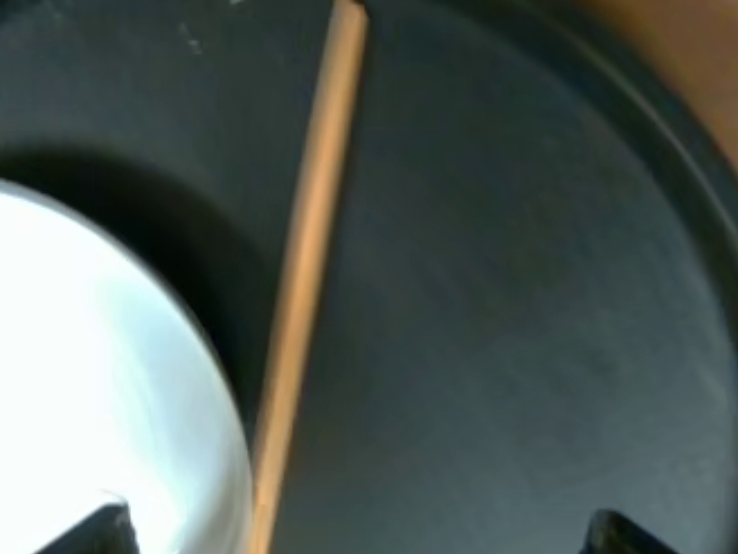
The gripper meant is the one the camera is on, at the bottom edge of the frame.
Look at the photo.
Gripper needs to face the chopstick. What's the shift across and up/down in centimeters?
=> 1.0 centimeters left, then 1.6 centimeters up.
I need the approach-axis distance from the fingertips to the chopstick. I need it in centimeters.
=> 14.9 centimeters.
